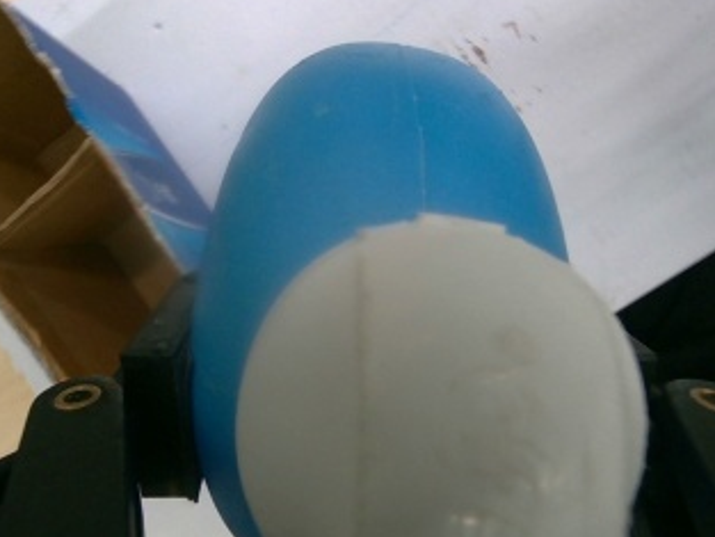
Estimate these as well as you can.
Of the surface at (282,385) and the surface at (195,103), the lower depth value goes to the surface at (282,385).
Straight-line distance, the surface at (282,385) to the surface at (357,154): 0.04 m.
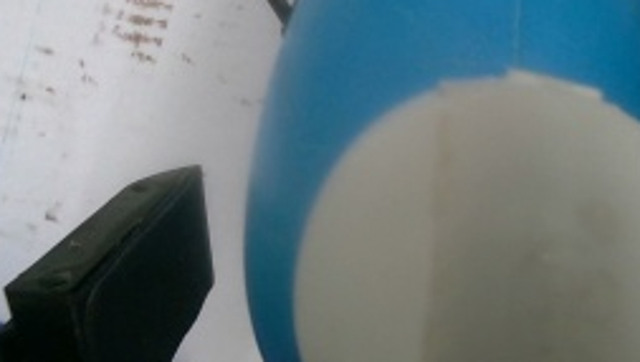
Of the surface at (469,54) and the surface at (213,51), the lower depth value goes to the surface at (469,54).
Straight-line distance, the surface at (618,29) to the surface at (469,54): 0.03 m.
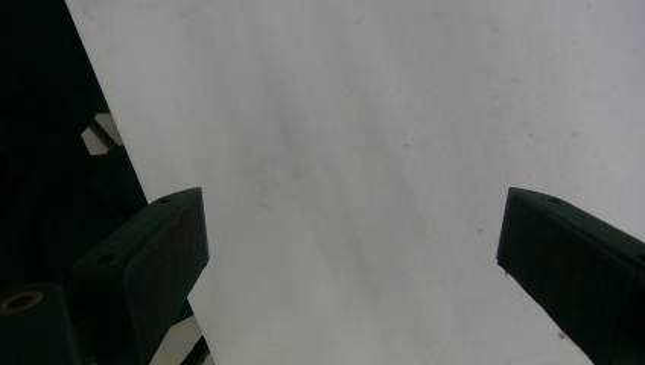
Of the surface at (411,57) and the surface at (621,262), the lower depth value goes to the surface at (621,262).
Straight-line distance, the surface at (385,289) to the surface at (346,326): 0.03 m.
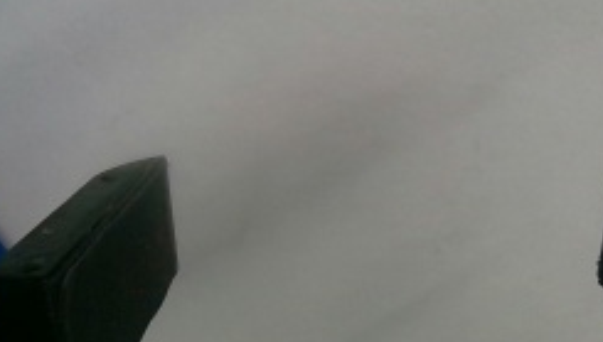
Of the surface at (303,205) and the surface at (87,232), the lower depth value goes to the surface at (87,232).
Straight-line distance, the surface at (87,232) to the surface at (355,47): 0.11 m.
